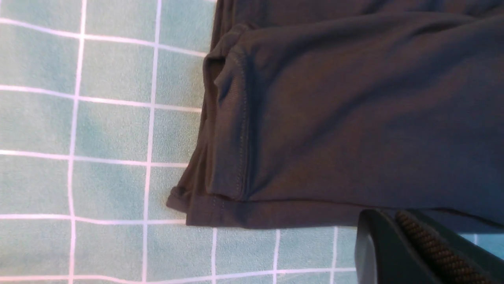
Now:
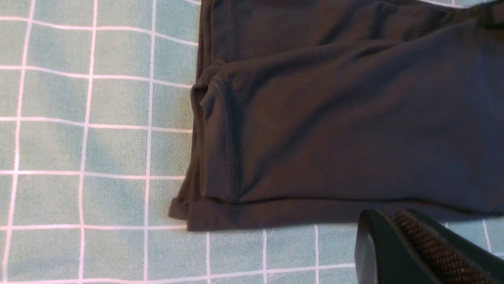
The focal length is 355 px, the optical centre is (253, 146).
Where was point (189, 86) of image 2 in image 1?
[202, 54]
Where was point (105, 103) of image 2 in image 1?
[100, 72]
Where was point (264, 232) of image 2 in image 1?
[277, 231]
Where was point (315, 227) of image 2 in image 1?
[335, 227]
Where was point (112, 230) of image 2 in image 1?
[107, 224]
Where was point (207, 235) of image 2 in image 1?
[214, 231]
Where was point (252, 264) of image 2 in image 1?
[261, 264]
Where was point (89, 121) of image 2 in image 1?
[80, 93]
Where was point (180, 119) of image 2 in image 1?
[189, 95]
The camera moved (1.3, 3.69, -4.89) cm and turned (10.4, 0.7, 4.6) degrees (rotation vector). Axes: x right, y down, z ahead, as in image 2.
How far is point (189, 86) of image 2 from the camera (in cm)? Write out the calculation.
Same point in image 1: (202, 54)
Lens distortion: small
Corrected for the turn = (202, 54) rotated by (-10.4, -0.7, -4.6) degrees = (195, 125)
Shift in y = 125 - 86 = 39 px
Pixels from centre = 125 - 146 = -21 px
Depth = (focal length · move down - pixels from centre · move ahead) / shift = (355 · 3.69 - (-21) · (-4.89)) / 39 = (1309.95 - 102.69) / 39 = 1207.26 / 39 = 31.0 cm
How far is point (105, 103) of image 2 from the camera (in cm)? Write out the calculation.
Same point in image 1: (100, 72)
Lens distortion: small
Corrected for the turn = (100, 72) rotated by (-10.4, -0.7, -4.6) degrees = (95, 150)
Shift in y = 150 - 103 = 47 px
Pixels from centre = 150 - 146 = 4 px
Depth = (focal length · move down - pixels from centre · move ahead) / shift = (355 · 3.69 - 4 · (-4.89)) / 47 = (1309.95 - (-19.56)) / 47 = 1329.51 / 47 = 28.3 cm
